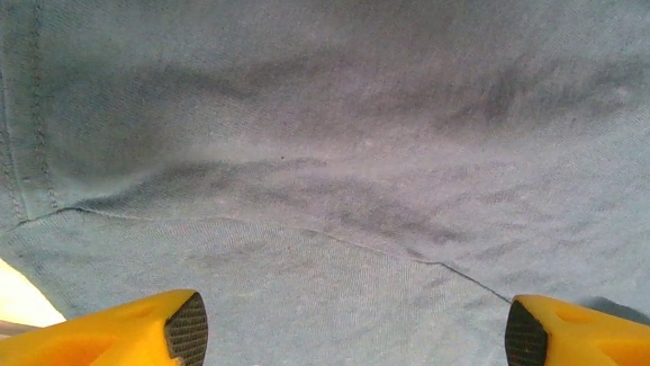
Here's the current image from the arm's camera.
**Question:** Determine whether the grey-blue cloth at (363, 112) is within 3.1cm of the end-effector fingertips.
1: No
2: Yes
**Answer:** 1: No

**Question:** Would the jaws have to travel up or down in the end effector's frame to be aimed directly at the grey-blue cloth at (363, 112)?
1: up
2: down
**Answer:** 1: up

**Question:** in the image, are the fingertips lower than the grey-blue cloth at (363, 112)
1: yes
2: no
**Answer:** 1: yes

